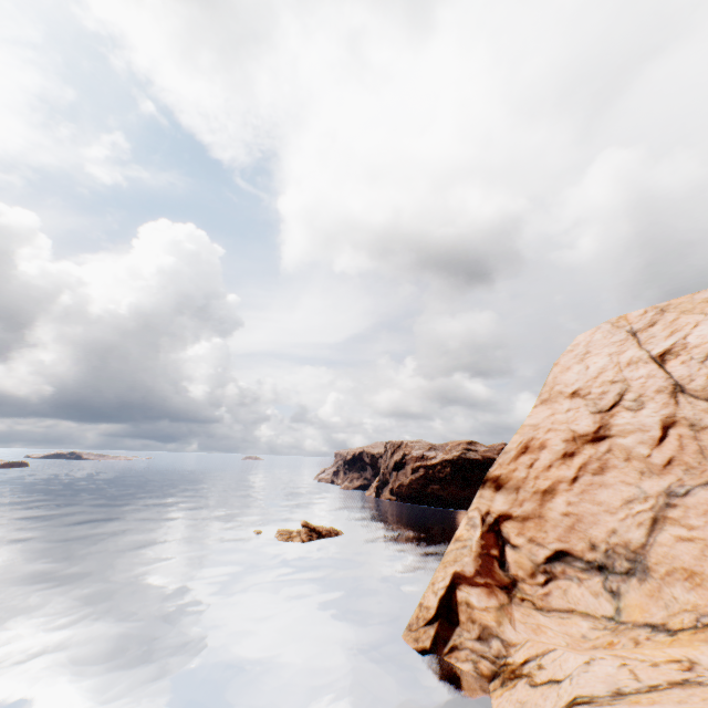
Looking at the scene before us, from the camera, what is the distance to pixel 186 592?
105ft

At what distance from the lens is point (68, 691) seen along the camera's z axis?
1906 cm

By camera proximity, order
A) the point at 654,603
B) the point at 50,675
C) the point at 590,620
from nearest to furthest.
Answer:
the point at 50,675, the point at 654,603, the point at 590,620

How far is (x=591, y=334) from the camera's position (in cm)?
3831

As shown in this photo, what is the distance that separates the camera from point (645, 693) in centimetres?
1416

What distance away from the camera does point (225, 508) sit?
241ft

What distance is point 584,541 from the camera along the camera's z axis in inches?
1076

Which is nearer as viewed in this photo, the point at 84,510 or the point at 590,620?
the point at 590,620

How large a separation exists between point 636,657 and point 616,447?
1587cm

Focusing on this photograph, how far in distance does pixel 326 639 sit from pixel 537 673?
1360 centimetres

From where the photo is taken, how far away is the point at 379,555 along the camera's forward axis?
4491 centimetres

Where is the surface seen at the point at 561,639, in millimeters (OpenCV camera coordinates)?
(13348, 18403, 22781)

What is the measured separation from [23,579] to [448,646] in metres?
39.3

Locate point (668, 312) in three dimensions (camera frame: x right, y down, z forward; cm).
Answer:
(2917, -385, 3281)

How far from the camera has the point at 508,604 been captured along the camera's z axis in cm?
2559

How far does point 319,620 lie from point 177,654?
10156mm

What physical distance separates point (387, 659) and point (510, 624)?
27.9ft

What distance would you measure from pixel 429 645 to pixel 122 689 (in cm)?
1848

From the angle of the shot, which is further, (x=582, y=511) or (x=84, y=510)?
(x=84, y=510)

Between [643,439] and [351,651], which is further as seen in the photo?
[643,439]

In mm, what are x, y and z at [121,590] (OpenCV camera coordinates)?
(-21112, 21413, 32094)

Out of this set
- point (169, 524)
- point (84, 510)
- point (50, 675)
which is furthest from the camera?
point (84, 510)

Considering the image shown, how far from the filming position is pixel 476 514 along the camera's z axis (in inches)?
1298
